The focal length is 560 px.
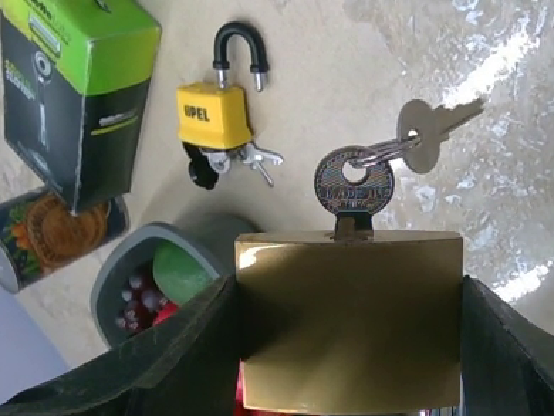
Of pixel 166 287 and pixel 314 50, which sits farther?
pixel 166 287

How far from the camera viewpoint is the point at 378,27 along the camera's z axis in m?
0.278

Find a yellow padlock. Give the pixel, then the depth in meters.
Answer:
(218,110), 0.352 meters

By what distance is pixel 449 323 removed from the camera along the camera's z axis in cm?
13.2

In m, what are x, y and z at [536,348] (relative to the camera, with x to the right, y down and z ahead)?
(0.044, 0.024, 0.089)

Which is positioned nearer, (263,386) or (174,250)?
(263,386)

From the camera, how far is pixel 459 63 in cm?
25.6

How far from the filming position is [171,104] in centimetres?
42.5

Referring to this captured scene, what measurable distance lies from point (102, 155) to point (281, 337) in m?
0.351

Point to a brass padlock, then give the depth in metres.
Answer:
(347, 324), 0.132 metres

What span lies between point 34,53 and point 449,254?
0.372 meters

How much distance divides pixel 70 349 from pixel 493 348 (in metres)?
0.862

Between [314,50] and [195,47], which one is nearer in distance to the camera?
[314,50]

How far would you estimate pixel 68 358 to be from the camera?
894 mm

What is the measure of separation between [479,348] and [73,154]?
0.392m

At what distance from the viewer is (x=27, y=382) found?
894 millimetres

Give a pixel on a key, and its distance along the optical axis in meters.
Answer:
(351, 185), 0.145 meters

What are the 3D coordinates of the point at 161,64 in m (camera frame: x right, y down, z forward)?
(-0.080, -0.101, 0.412)

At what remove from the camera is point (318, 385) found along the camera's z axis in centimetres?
13.6

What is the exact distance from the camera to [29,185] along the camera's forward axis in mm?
676
